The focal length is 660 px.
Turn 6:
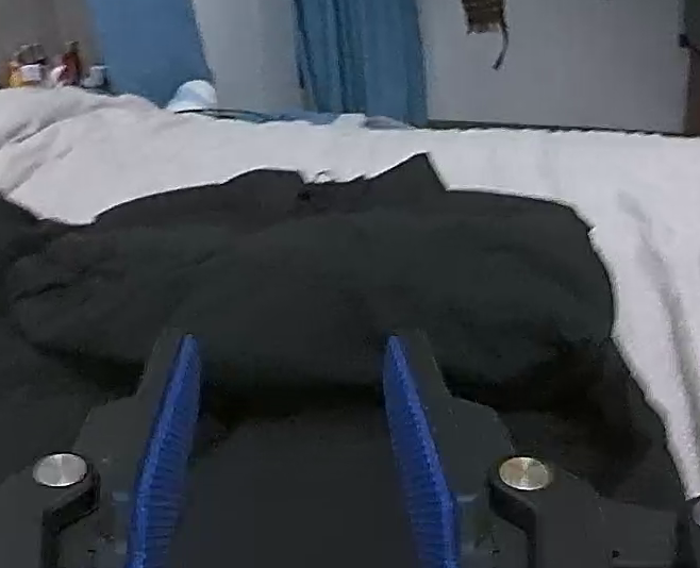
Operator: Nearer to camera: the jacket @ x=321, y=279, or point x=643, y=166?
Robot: the jacket @ x=321, y=279
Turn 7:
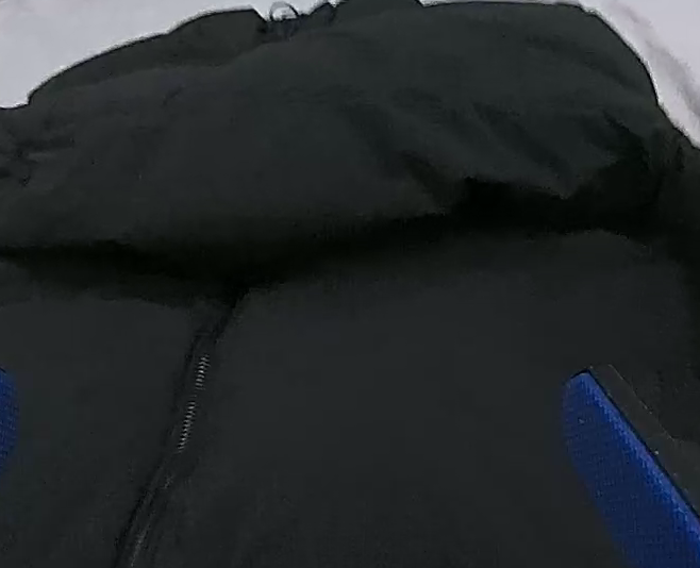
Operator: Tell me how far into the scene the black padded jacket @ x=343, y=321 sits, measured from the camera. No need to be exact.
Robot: 290 mm
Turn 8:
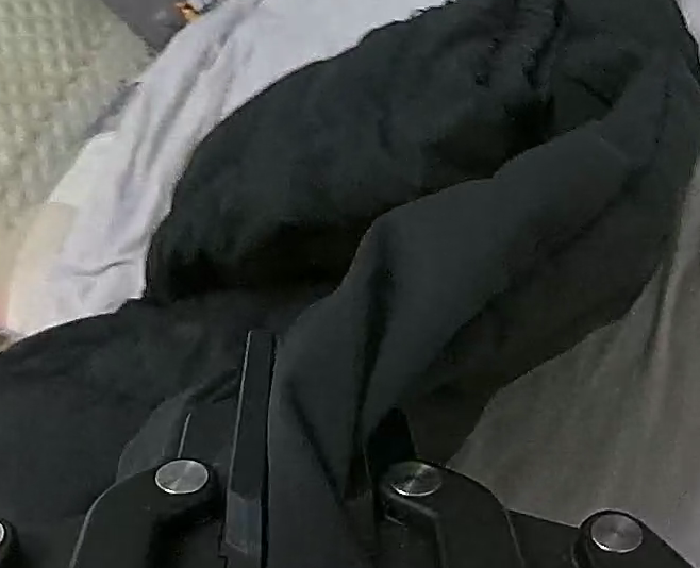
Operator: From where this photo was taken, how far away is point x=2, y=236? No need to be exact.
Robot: 1187 mm
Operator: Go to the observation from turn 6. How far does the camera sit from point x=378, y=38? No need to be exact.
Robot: 2105 mm
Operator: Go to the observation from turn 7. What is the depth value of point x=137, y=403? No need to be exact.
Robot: 262 mm
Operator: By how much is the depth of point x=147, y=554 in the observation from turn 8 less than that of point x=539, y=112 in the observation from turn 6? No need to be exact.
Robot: 2219 mm
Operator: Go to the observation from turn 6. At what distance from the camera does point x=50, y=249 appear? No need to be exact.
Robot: 509 mm
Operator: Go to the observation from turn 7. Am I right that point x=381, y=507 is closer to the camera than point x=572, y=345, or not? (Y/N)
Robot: Y
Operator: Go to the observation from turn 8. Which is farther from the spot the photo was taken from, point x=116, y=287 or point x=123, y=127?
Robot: point x=123, y=127
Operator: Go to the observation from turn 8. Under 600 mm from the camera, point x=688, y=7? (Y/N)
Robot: Y
